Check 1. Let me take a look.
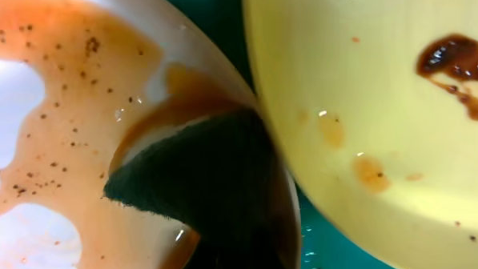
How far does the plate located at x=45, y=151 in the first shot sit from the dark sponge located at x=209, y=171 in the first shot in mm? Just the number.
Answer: 63
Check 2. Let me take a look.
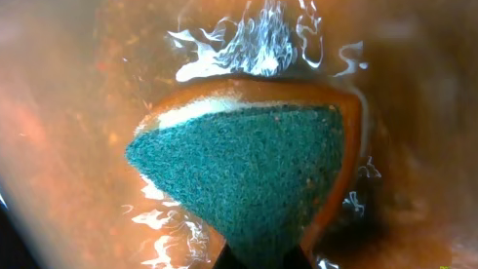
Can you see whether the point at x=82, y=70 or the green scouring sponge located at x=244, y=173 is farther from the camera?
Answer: point at x=82, y=70
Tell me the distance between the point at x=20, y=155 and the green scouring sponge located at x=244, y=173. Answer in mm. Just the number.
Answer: 88
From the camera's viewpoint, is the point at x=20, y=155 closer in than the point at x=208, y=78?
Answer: No
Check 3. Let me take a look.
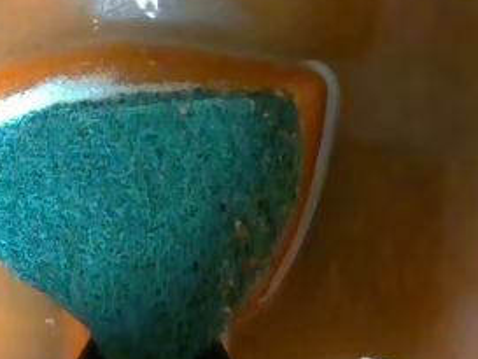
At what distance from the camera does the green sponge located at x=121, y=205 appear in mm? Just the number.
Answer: 68
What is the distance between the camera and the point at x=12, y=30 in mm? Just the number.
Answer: 79
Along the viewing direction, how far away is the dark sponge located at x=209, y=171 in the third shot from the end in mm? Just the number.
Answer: 77
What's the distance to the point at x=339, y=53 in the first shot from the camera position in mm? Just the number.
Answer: 83
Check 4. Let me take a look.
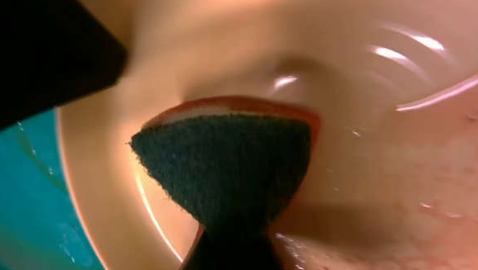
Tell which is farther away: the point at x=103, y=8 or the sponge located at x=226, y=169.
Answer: point at x=103, y=8
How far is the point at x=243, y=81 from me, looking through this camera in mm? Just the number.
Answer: 89
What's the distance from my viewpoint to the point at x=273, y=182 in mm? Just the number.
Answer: 69
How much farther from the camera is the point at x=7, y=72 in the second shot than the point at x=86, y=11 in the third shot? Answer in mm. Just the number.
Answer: 27
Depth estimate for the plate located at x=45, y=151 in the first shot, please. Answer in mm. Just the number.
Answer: 92
